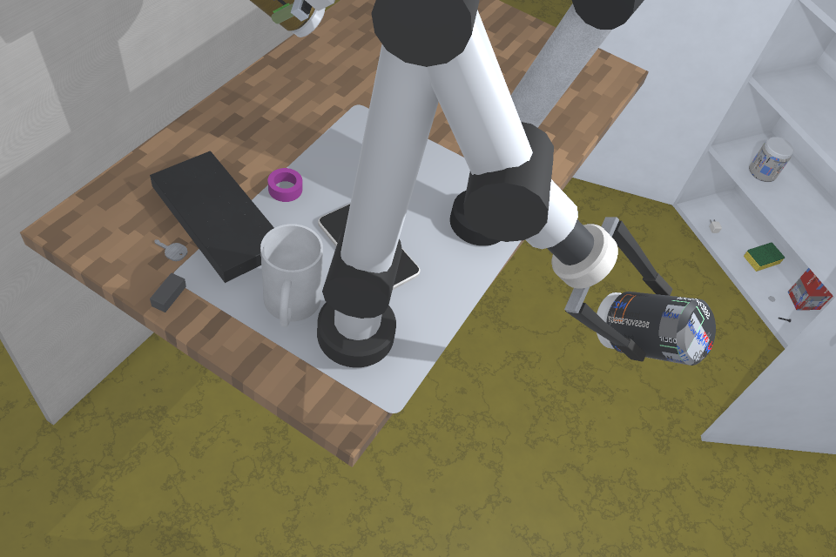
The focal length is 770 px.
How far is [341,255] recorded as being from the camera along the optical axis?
32.77 inches

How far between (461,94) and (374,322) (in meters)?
0.375

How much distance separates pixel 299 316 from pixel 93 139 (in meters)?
0.634

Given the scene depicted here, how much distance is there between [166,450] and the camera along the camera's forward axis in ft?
5.568

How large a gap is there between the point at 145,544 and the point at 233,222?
2.893ft

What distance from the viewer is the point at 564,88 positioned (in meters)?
0.870

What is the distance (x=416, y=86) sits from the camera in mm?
619

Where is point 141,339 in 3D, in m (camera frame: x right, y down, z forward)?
(-0.662, 0.147, 1.836)

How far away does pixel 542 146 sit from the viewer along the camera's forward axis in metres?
0.684

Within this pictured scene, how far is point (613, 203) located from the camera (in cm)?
233.8

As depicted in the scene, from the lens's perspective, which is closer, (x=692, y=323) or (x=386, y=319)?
(x=692, y=323)

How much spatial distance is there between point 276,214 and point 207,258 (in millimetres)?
121

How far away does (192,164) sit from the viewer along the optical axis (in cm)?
108.2

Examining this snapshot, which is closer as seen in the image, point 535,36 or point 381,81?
point 381,81

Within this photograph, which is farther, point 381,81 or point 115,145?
point 115,145

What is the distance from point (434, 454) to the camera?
1772 millimetres

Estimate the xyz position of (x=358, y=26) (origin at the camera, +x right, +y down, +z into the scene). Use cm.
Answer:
(-10.6, -44.8, 136.3)
